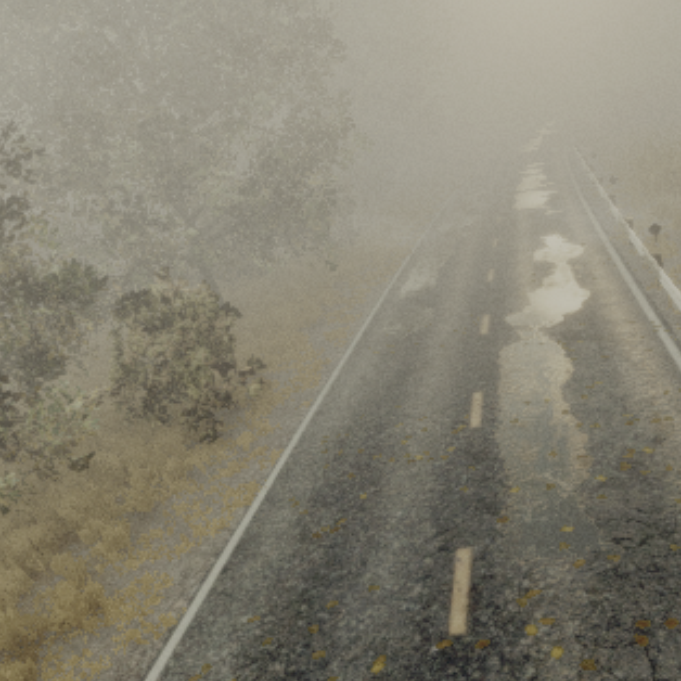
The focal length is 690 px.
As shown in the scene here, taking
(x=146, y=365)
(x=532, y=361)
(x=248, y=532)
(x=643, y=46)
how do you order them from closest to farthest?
(x=248, y=532)
(x=532, y=361)
(x=146, y=365)
(x=643, y=46)

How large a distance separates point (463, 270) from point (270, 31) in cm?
1011

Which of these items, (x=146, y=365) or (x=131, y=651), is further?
(x=146, y=365)

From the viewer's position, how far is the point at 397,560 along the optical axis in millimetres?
8460

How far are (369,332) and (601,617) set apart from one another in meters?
13.3

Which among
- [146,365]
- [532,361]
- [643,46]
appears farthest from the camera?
[643,46]

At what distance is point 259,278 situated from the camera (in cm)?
3232

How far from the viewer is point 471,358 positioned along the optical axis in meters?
14.9

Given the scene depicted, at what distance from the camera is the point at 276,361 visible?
19.4 m

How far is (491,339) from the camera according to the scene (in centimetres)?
1577

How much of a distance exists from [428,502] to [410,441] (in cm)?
219

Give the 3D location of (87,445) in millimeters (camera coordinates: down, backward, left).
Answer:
(2570, -16504, 5898)

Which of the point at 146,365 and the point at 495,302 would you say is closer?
the point at 146,365

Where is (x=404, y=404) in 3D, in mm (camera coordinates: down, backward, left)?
(1312, -13467, -1282)

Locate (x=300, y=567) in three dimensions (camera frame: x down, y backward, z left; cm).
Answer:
(306, -901, 52)

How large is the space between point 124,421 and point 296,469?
5.61 m

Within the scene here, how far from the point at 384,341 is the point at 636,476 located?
9773 mm

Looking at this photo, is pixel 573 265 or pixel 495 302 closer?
pixel 495 302

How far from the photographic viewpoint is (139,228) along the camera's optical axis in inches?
887

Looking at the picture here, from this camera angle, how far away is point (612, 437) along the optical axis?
1007cm

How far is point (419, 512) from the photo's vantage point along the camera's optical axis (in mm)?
9414
